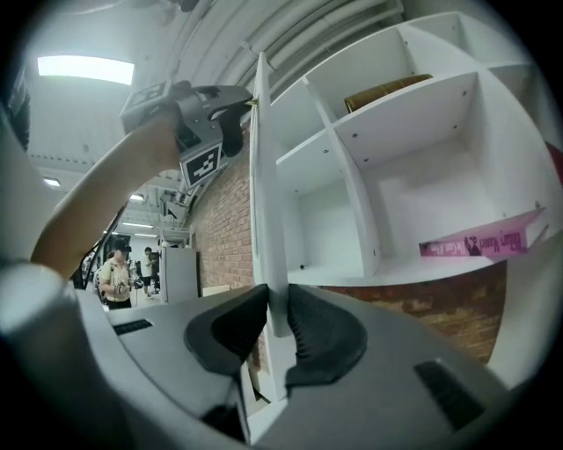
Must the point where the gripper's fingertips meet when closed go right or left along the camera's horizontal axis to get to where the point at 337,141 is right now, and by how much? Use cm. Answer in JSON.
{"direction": "right", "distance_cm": 12.4}

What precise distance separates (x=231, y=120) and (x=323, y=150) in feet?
0.796

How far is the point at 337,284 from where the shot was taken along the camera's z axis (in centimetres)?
20.1

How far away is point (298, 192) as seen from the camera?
55.8 cm

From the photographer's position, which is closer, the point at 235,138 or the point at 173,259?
the point at 235,138

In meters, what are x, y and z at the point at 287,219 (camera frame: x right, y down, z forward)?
(0.028, -0.006, 0.503)

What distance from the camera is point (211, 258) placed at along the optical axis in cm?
158.0

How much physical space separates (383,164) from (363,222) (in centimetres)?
32.9

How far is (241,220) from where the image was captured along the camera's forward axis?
3.609ft

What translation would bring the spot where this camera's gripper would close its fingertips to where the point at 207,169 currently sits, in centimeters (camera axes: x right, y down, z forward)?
(-8.5, -11.9, 4.4)

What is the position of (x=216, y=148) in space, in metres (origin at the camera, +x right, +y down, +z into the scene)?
(-0.072, -0.083, 0.132)

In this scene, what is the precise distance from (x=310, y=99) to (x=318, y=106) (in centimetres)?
25.3

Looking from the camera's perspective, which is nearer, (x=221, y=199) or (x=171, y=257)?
(x=221, y=199)

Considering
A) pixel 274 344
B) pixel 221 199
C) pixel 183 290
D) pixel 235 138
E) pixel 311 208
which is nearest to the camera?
pixel 235 138

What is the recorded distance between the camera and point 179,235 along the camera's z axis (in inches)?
109.54

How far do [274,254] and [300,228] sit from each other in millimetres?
449

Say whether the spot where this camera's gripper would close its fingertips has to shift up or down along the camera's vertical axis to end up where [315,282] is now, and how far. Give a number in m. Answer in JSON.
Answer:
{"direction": "down", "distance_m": 0.060}

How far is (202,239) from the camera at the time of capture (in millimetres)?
1994

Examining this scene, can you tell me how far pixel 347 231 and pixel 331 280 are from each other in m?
0.271

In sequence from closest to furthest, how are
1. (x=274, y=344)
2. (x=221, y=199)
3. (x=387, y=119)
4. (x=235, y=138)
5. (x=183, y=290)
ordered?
(x=235, y=138) < (x=387, y=119) < (x=274, y=344) < (x=221, y=199) < (x=183, y=290)

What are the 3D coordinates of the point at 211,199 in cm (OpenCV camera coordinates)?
(-102.0, -32.6, 184.4)

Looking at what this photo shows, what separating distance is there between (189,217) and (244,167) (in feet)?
9.977

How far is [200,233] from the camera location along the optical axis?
84.92 inches

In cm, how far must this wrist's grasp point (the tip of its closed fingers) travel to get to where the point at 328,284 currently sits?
14.9

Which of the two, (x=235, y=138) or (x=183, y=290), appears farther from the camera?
(x=183, y=290)

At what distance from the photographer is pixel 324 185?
50.6 cm

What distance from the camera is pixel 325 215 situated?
49.1 cm
